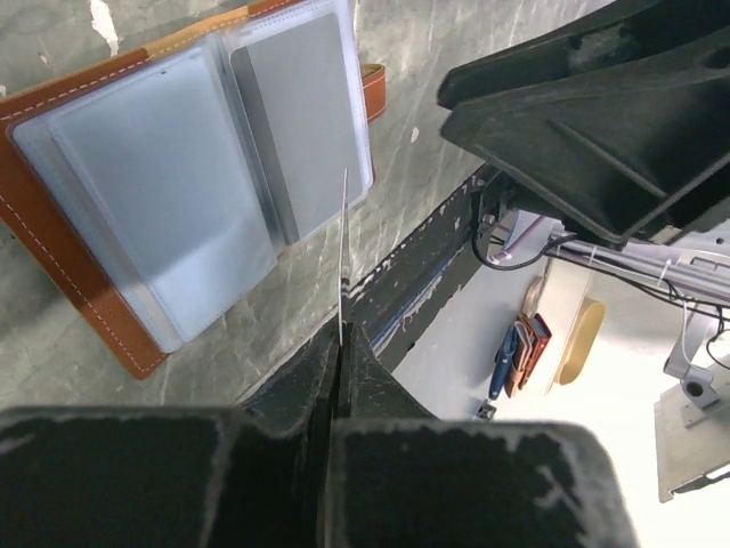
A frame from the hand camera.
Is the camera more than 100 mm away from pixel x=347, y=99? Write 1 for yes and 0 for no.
1
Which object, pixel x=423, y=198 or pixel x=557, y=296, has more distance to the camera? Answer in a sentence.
Of pixel x=423, y=198 and pixel x=557, y=296, the one farther from the camera is pixel x=557, y=296.
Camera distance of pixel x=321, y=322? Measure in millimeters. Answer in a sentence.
In this image, the depth of pixel x=321, y=322 is roughly 271 mm.
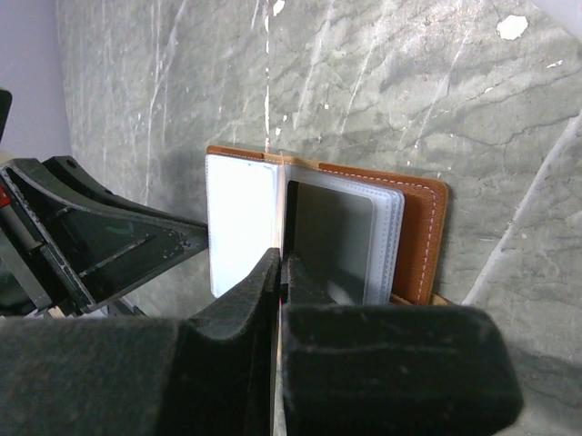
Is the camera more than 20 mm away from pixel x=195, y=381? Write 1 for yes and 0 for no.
1
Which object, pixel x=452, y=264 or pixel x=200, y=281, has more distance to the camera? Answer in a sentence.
Of pixel x=452, y=264 and pixel x=200, y=281, the one farther from the camera is pixel x=200, y=281.
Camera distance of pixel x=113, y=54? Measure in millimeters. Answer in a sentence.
In this image, the depth of pixel x=113, y=54 is roughly 359 mm.
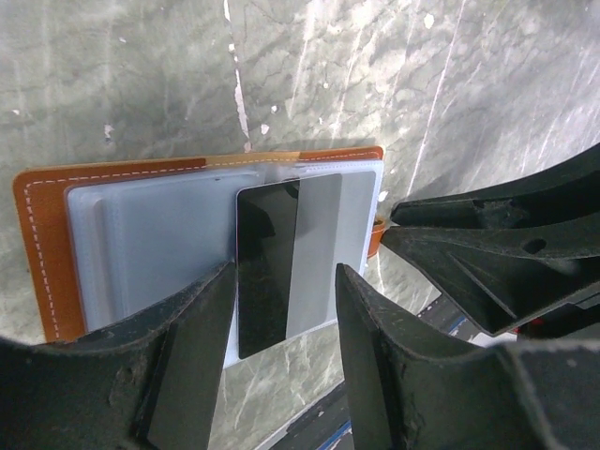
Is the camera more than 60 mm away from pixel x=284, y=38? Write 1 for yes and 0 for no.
1
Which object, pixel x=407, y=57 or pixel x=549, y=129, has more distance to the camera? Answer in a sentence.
Of pixel x=407, y=57 and pixel x=549, y=129, the one farther from the camera is pixel x=549, y=129.
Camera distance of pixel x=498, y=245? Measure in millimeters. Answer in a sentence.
In this image, the depth of pixel x=498, y=245 is roughly 168 mm.
